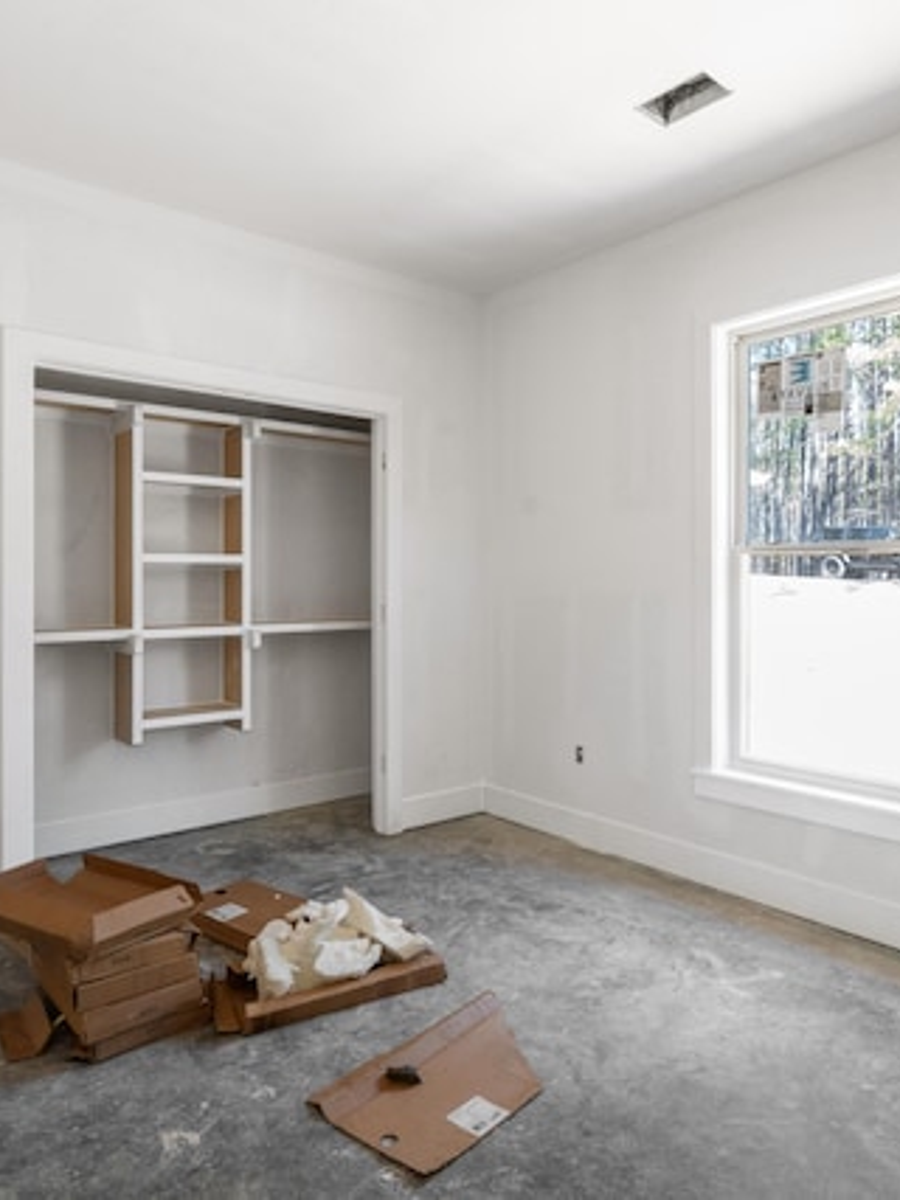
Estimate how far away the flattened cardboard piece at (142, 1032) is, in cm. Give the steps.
Endpoints: (76, 1058), (209, 1007)
Physical size ≈ 40.8 cm
Apparent size = √((209 - 76)² + (1058 - 1007)²) = 142 px
Focal length ≈ 850 px
Distance = focal length · physical size / apparent size = 850 · 40.8 / 142 = 244.2 cm
